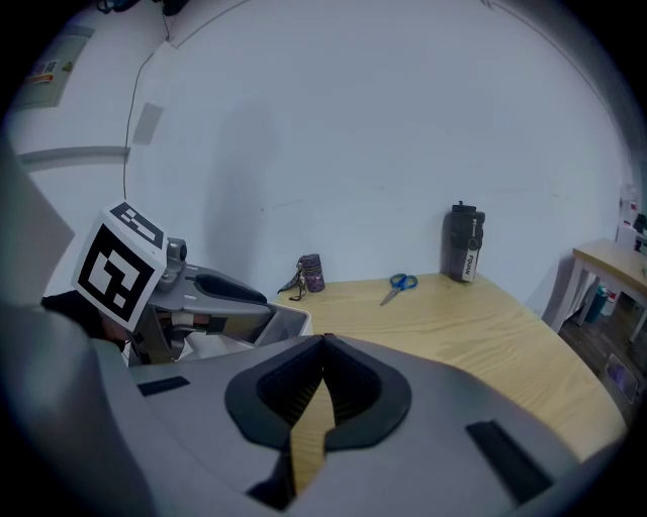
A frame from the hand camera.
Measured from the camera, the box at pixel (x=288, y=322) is 8.5 inches away.
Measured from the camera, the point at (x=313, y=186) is 14.4 inches away.
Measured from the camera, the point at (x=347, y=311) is 12.3 inches away.
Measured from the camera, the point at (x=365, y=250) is 15.7 inches away.
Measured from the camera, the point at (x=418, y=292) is 12.7 inches away.
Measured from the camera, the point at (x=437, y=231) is 13.7 inches away.
